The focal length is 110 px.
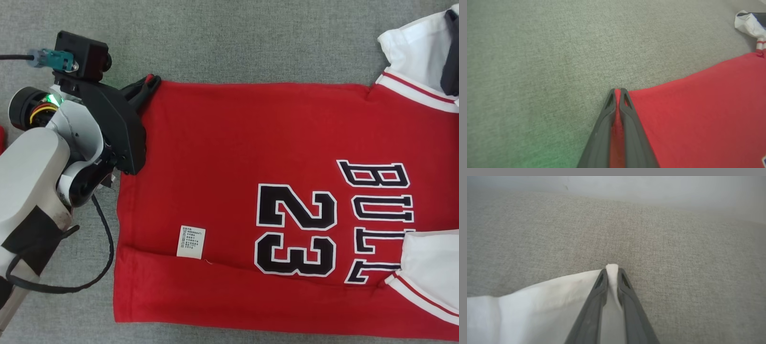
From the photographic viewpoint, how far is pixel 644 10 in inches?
5.71

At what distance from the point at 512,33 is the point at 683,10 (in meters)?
0.218

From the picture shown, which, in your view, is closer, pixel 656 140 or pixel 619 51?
pixel 656 140

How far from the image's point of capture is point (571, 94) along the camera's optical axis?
8.8 cm

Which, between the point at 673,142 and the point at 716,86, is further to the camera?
the point at 716,86

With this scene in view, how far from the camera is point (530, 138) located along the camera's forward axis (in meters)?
0.073

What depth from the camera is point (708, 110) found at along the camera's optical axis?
0.357ft

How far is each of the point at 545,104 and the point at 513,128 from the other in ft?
0.082

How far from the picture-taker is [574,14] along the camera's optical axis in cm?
11.8

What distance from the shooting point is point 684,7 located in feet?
0.564

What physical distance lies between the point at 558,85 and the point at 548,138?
0.128 ft

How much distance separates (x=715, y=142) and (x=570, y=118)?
0.417 ft

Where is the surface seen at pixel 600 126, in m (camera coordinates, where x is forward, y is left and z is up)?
(0.070, 0.010, -0.023)

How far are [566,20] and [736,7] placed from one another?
364mm

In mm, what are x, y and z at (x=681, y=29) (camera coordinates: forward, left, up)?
(146, -85, 79)

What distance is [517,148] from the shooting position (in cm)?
7.0

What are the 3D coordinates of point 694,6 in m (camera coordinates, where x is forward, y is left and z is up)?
(0.181, -0.130, 0.138)

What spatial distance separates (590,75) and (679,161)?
10.0 cm

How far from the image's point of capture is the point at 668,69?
0.117 m

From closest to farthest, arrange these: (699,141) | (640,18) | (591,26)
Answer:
(699,141) → (591,26) → (640,18)

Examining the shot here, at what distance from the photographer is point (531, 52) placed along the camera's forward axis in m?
0.093

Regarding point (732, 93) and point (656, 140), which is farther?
point (732, 93)

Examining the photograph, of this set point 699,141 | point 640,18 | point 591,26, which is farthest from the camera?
point 640,18
